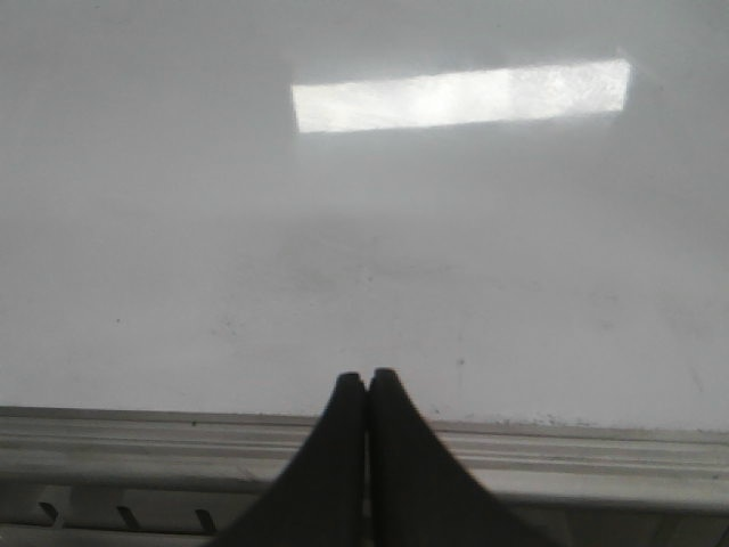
which of the surface at (219, 135) and the surface at (366, 425) does the camera see from farther away
=> surface at (219, 135)
which of the surface at (374, 214) and the surface at (481, 504) does the camera see from farther away
=> surface at (374, 214)
which of the surface at (395, 472) and the surface at (292, 207) does the camera see from farther away
=> surface at (292, 207)
I need to know: is the surface at (384, 283) over 0.5 metres from the camera? Reply YES or NO.
=> NO.
Distance from the surface at (395, 472) to the surface at (384, 283)? Use meters.
=> 0.124
What distance is there between the surface at (366, 425) and the surface at (292, 207)? Use meters.
=> 0.131
